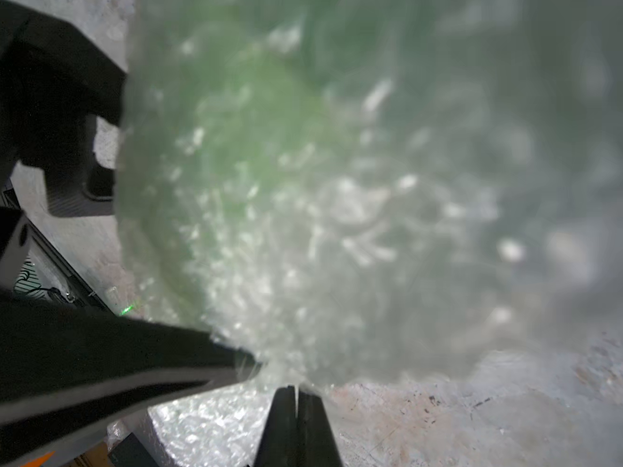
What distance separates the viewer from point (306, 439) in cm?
7.5

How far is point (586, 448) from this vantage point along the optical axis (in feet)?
0.412

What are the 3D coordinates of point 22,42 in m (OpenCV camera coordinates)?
(-0.079, -0.048, 0.080)

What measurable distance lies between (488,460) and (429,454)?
0.030 metres

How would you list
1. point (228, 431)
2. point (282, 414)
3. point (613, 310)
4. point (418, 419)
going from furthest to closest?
point (418, 419) > point (228, 431) > point (613, 310) > point (282, 414)

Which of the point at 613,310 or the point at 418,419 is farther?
the point at 418,419

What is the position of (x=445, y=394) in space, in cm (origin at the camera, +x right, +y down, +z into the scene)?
(6.1, 6.9, 15.2)

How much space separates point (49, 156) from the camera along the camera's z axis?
0.351 ft

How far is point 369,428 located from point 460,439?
0.054 metres

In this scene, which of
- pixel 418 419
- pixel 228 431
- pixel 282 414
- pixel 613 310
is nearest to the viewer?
pixel 282 414

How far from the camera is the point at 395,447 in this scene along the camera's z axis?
189mm

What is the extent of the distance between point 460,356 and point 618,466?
57mm

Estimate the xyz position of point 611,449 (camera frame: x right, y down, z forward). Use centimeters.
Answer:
(10.5, 7.1, 12.1)

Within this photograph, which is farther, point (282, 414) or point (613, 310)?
point (613, 310)

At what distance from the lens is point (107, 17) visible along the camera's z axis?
0.568 feet

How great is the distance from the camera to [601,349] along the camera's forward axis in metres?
0.110

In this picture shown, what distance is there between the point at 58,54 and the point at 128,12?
103mm

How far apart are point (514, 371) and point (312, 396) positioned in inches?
3.42

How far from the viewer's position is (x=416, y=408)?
6.54 inches

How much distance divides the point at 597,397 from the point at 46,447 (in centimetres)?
16.4

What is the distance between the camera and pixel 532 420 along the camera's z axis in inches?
5.23

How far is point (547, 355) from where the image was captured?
120 mm
